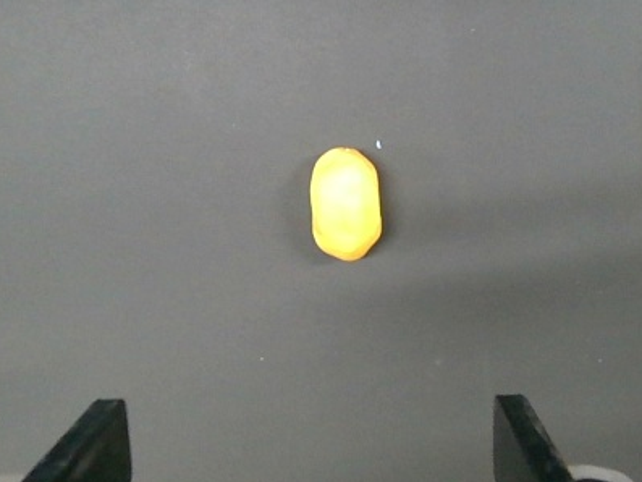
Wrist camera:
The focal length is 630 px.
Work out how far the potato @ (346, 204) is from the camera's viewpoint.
0.481 m.
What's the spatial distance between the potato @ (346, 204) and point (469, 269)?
0.140 m.
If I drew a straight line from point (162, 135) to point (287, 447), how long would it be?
0.306 m.
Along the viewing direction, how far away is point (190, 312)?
0.568 m.
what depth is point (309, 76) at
0.514 m.
